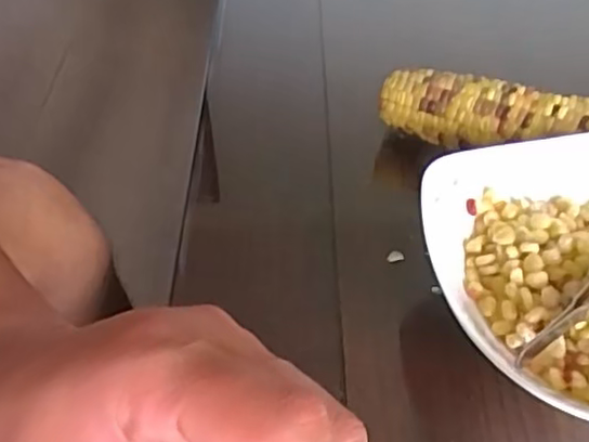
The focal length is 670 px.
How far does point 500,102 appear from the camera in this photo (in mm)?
413

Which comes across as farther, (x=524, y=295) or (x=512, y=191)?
(x=512, y=191)

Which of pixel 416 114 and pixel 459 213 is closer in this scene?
pixel 459 213

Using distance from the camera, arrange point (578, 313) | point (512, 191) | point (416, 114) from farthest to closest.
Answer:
point (416, 114), point (512, 191), point (578, 313)

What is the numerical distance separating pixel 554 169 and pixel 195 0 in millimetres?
1523

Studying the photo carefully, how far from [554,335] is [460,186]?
0.317 feet

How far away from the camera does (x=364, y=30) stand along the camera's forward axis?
3.687ft

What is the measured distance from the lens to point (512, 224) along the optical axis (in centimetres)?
35.0

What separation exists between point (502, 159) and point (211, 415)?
0.876ft

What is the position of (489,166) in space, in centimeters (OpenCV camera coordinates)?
(10.8, -3.0, 36.7)

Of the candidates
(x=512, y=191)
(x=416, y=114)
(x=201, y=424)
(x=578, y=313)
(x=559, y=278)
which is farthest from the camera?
(x=416, y=114)

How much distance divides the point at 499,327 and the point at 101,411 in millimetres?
209

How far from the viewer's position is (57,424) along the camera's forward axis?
6.69 inches

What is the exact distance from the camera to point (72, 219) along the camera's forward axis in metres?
0.410

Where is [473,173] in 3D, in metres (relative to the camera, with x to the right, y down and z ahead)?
(0.098, -0.026, 0.362)

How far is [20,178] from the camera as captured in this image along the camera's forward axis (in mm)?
390

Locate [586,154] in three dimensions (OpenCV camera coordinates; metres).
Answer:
(0.167, -0.038, 0.376)

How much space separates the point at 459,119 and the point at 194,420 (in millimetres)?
314

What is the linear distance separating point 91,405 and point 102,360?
0.011 metres

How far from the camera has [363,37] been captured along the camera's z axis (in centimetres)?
115.4

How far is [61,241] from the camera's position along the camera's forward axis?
0.385 m

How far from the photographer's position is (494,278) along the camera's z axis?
1.092 ft
